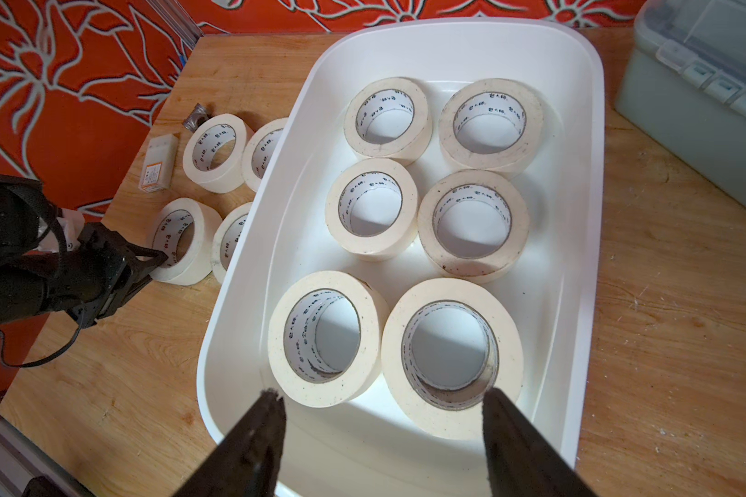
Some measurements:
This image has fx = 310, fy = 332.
What is the projected distance from the fingertips to the big shallow white plastic tub at pixel <360, 462> along the approach direction? Reply in plain English.
=> Looking down the gripper's axis, the fingertips are behind the big shallow white plastic tub at pixel <360, 462> by 11.4 cm.
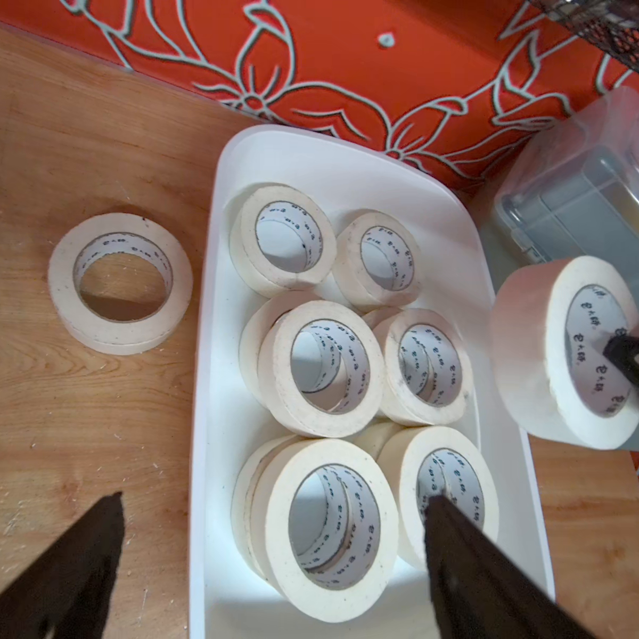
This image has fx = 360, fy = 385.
What is the projected distance from the fingertips to the tape roll at pixel <563, 304> along the approach direction? Reply in plain English.
=> Looking down the gripper's axis, the fingertips are behind the tape roll at pixel <563, 304> by 14.3 cm.
